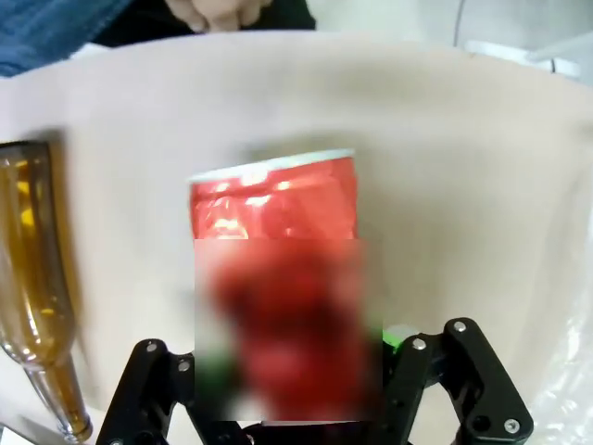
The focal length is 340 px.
> Any red can in view?
Yes
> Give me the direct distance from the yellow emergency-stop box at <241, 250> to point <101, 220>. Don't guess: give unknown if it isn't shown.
unknown
> Find the depth of point <20, 153>.
117 mm
